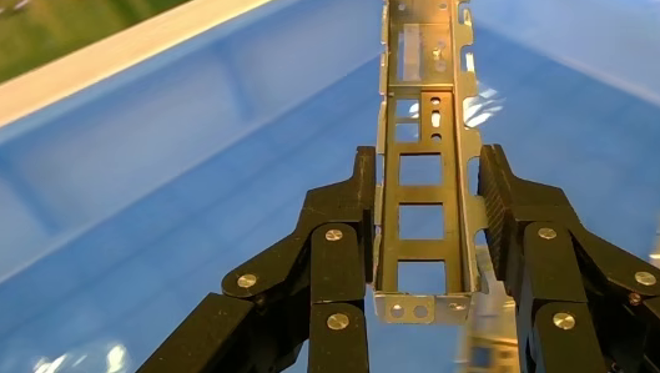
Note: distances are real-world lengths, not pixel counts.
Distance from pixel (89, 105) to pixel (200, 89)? 5.8 cm
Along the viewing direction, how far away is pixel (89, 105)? 27.7 cm
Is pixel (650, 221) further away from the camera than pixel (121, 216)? nope
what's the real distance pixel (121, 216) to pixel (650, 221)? 28.3 cm
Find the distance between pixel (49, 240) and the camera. 29.8 cm
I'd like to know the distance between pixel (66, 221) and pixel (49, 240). 1.2 cm
